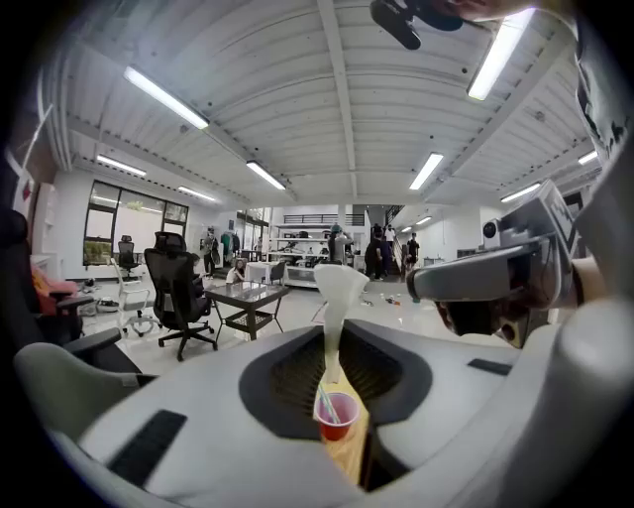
1. Where along the depth axis is the surface at <250, 193>, counting from the camera?
About 4.05 meters
2. the depth at the surface at <396, 316>?
About 2.30 meters
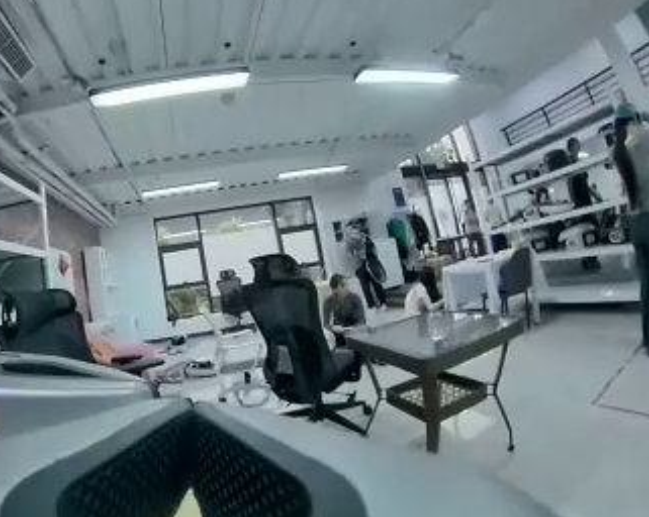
3. Where along the depth axis is the surface at <308, 120>, counting from the camera?
About 3.54 meters
4. the depth at the surface at <55, 146>?
About 2.13 meters
